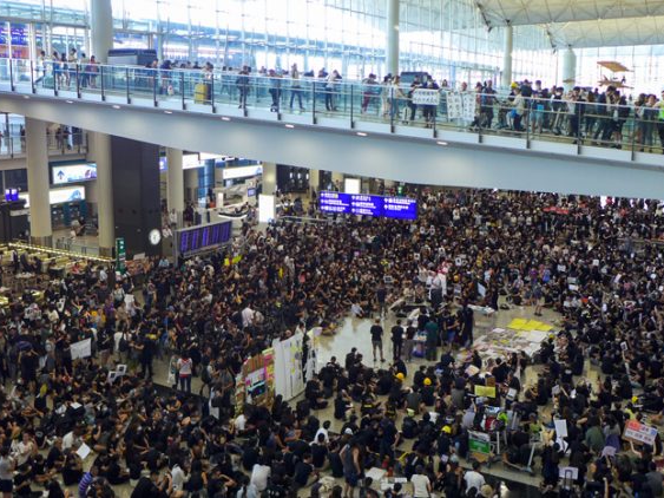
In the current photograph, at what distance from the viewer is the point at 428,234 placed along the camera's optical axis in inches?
1167

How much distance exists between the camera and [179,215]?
114 feet

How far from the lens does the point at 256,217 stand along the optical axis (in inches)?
1498

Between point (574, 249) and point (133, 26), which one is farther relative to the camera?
point (133, 26)

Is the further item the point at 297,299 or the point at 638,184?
the point at 297,299

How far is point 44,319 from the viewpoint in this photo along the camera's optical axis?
19.2m

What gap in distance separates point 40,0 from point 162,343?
19.0 m

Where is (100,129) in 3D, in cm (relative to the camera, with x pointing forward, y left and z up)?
(2392, 675, 350)

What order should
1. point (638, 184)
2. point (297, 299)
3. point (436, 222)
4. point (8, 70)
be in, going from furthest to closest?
point (436, 222) > point (8, 70) > point (297, 299) > point (638, 184)

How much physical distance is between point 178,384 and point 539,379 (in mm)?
7375

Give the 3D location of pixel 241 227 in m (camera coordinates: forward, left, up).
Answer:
(35.60, 3.96, 0.95)

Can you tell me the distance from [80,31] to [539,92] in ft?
74.0

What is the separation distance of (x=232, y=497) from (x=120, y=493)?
80.8 inches

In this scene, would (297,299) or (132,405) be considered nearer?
(132,405)

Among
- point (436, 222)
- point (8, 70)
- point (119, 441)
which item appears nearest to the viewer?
point (119, 441)

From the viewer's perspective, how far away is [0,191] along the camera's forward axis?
35992mm

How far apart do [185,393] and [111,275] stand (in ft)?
29.3

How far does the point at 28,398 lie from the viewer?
1594 centimetres

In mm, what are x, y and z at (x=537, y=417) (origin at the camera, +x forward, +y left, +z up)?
(14103, -3575, -2928)

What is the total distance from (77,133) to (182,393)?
933 inches

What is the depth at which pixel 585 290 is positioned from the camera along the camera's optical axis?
22.9 metres

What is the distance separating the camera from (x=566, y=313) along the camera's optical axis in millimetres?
21412

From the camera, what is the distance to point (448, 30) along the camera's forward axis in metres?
49.8
